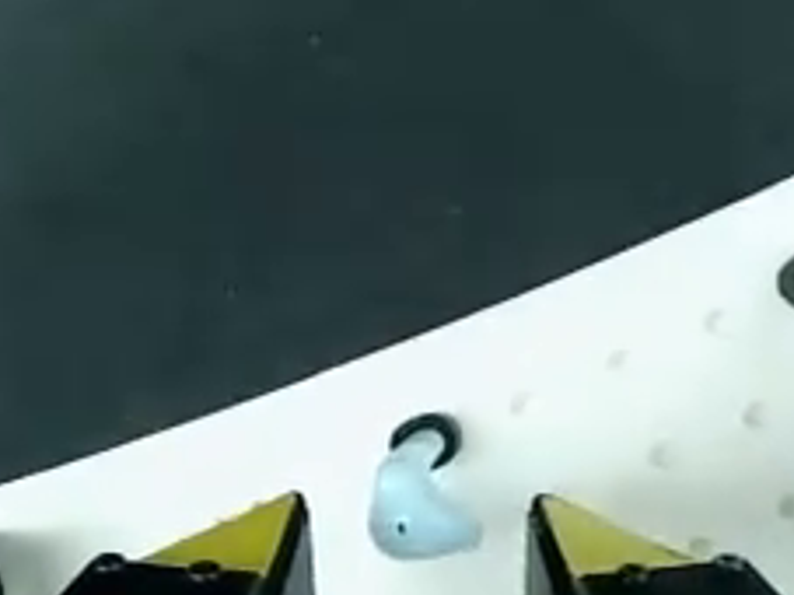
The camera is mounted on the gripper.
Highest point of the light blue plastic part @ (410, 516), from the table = 4.0 centimetres
